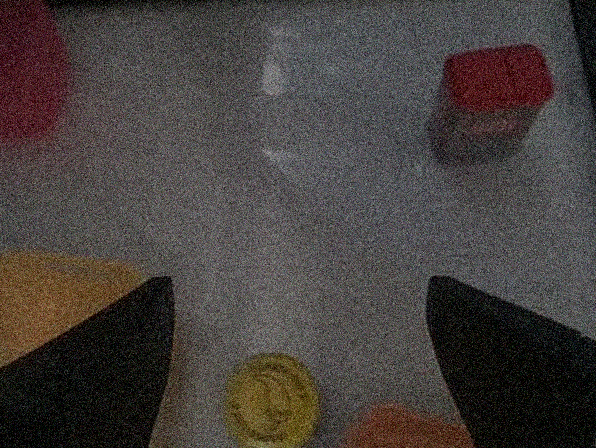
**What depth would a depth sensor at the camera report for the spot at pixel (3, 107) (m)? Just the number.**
0.398

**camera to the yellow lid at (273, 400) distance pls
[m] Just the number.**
0.264

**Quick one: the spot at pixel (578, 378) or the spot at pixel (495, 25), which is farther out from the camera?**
spot at pixel (495, 25)

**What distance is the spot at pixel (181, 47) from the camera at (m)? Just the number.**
0.490

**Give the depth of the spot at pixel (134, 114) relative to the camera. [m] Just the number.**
0.463

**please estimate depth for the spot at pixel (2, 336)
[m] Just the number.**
0.351

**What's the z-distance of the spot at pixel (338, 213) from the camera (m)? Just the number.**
0.404

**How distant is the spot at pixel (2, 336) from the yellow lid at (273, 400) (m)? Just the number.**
0.226

